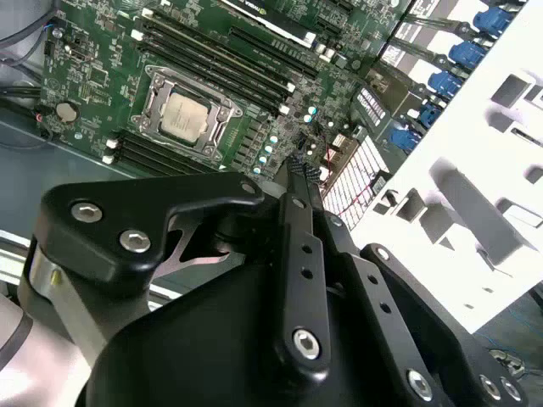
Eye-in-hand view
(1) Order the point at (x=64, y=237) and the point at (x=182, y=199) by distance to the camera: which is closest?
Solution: The point at (x=64, y=237).
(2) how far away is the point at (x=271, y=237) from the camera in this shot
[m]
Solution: 0.11 m.
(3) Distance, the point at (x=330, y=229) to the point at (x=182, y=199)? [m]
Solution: 0.05 m.
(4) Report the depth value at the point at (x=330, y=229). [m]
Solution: 0.12 m.
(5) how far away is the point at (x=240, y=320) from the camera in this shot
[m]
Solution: 0.07 m.
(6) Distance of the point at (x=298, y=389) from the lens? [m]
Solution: 0.06 m.
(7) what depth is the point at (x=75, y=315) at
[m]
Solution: 0.07 m.
